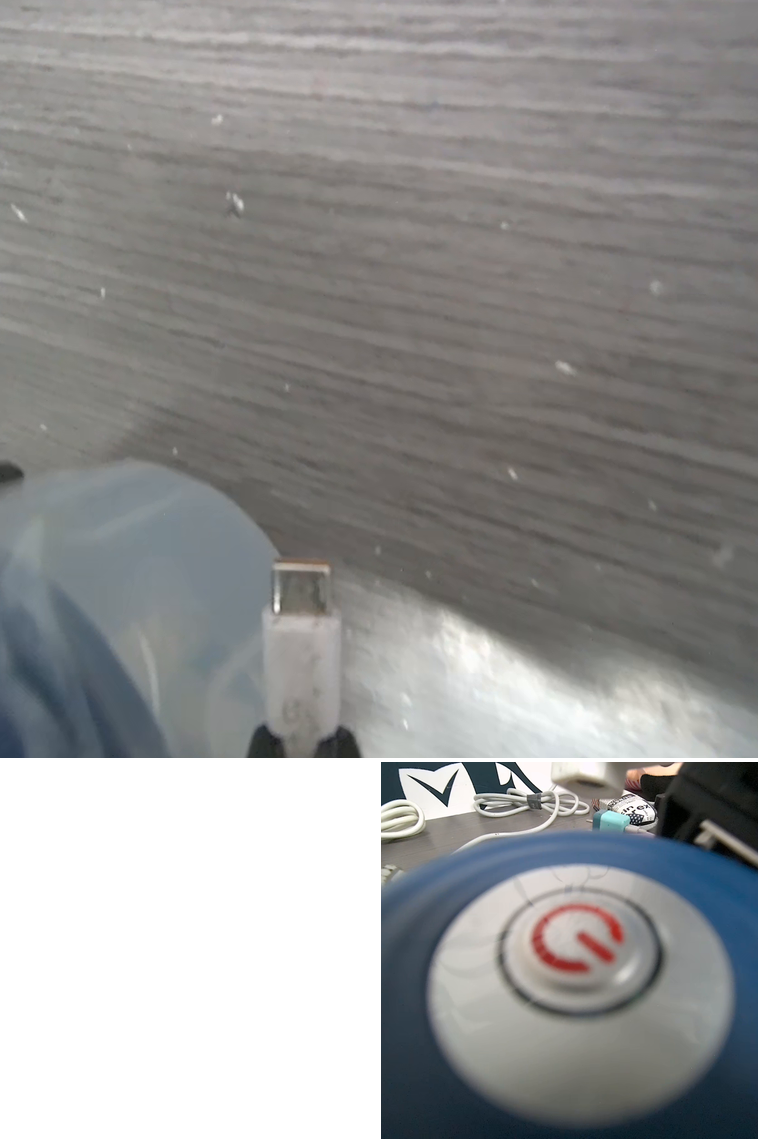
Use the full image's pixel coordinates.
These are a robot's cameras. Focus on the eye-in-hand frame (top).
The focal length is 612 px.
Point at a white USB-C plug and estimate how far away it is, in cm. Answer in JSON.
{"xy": [302, 643], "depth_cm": 8.0}
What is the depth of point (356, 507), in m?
0.121
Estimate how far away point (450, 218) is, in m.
0.104
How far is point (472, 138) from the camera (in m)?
0.100
